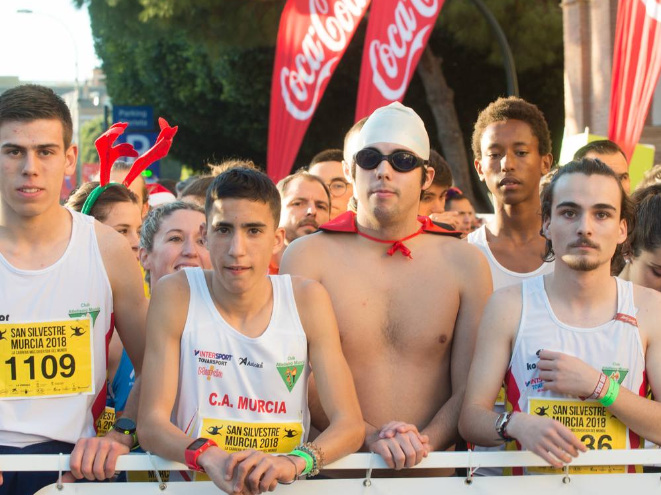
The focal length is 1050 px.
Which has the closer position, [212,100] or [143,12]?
[143,12]

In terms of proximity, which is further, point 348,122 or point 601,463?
point 348,122

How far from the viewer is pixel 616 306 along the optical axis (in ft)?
11.8

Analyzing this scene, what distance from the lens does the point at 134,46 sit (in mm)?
33752

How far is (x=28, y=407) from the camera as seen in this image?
350cm

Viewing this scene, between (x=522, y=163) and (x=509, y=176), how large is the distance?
0.08 m

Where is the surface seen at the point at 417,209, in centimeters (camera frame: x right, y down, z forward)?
(33, -14, 402)

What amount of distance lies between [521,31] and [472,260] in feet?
59.6

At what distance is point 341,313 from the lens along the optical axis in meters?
3.91

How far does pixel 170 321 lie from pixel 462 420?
3.39ft

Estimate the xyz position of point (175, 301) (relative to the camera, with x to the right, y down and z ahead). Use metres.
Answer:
(-0.51, 0.18, 3.49)

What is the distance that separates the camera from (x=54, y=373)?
11.6ft

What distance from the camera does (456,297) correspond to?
3966mm

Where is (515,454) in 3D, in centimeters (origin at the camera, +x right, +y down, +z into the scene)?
(58, 65, 332)

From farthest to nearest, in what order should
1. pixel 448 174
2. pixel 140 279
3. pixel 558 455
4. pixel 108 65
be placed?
pixel 108 65 > pixel 448 174 > pixel 140 279 > pixel 558 455

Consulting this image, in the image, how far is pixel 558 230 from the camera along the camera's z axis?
3.61m

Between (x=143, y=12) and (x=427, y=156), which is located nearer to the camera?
(x=427, y=156)

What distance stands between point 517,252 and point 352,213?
85cm

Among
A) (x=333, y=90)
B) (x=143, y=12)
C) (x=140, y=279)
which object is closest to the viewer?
(x=140, y=279)

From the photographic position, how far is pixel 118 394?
14.1 ft

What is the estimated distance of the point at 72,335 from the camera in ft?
11.7

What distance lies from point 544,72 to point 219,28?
25.4 ft

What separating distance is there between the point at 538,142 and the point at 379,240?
1.14m
